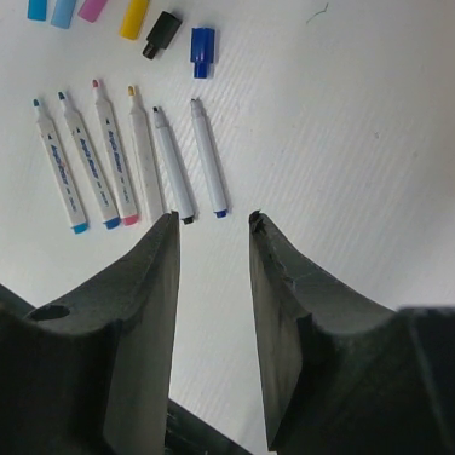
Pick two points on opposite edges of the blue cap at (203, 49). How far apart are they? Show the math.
True size ≈ 3.2 cm
Opposite edges: (203, 28), (203, 78)
Size in the image = 78 - 28 = 50 px
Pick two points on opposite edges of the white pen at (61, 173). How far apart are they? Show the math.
True size ≈ 10.9 cm
Opposite edges: (37, 100), (81, 231)
Size in the image = √((81 - 37)² + (231 - 100)²) = 138 px
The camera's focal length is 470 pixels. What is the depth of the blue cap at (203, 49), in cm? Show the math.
Distance from the camera = focal length · true size / size in the image = 470 · 3.2 / 50 = 30.1 cm
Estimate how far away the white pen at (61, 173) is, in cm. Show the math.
Distance from the camera = focal length · true size / size in the image = 470 · 10.9 / 138 = 37.1 cm
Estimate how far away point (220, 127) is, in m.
0.327
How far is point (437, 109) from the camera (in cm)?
27.9
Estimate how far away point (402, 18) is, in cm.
27.9
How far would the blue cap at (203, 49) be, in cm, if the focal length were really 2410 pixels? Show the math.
Distance from the camera = focal length · true size / size in the image = 2410 · 3.2 / 50 = 154.2 cm
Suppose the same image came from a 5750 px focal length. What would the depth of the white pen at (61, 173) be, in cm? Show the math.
Distance from the camera = focal length · true size / size in the image = 5750 · 10.9 / 138 = 454.2 cm
